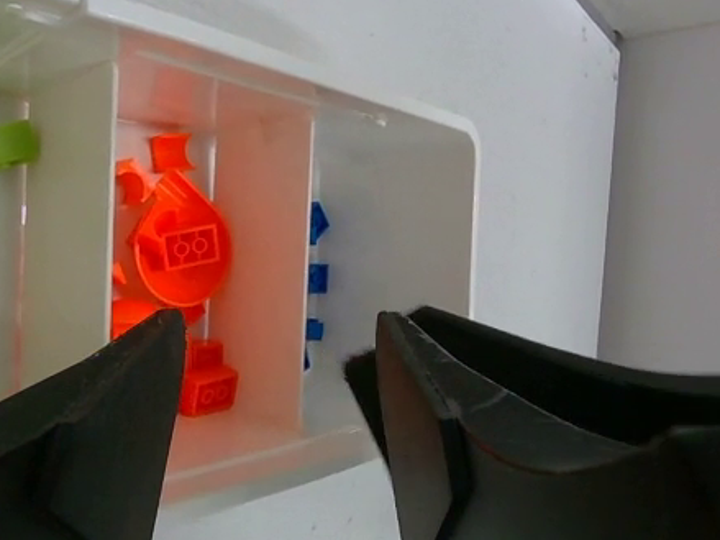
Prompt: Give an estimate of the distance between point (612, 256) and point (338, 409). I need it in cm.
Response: 55.6

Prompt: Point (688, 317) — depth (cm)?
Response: 70.4

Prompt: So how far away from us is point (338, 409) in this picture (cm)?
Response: 29.6

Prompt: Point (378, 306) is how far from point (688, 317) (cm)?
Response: 50.3

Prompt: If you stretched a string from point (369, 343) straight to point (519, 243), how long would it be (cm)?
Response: 26.1

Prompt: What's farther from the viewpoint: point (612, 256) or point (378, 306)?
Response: point (612, 256)

